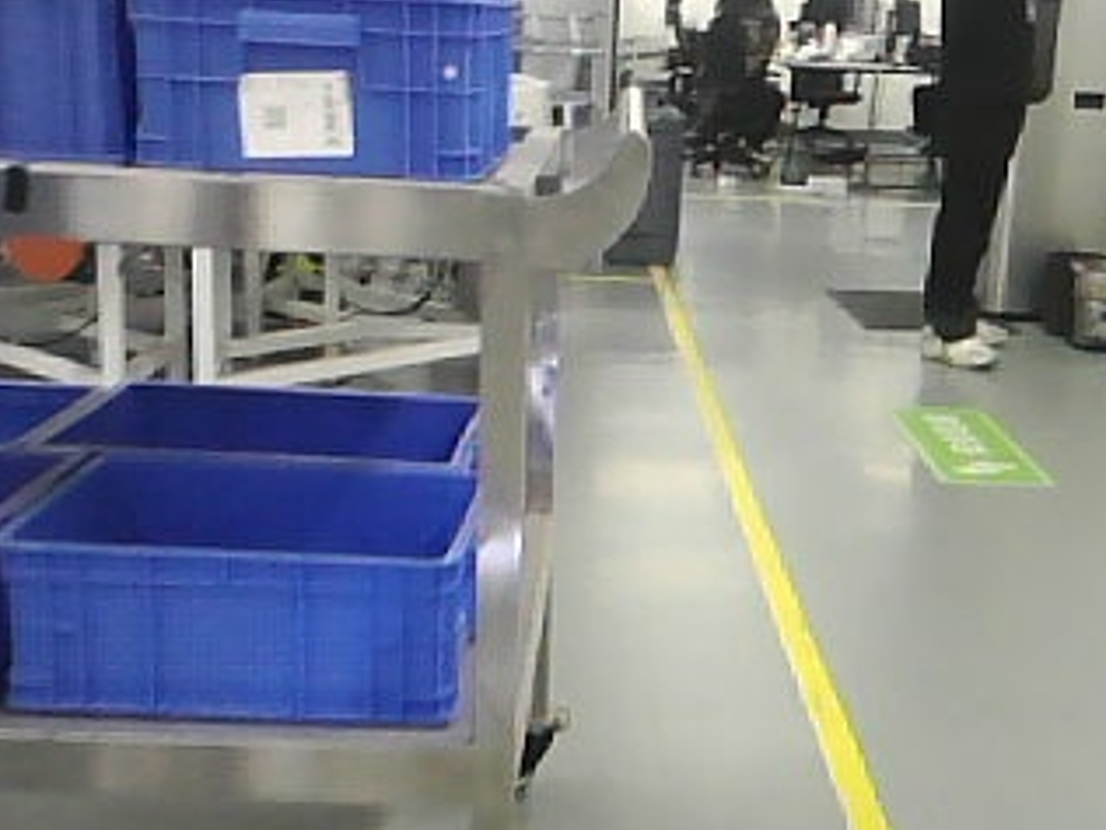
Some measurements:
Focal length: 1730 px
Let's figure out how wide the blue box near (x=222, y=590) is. 39.5 cm
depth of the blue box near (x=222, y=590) 151.5 cm
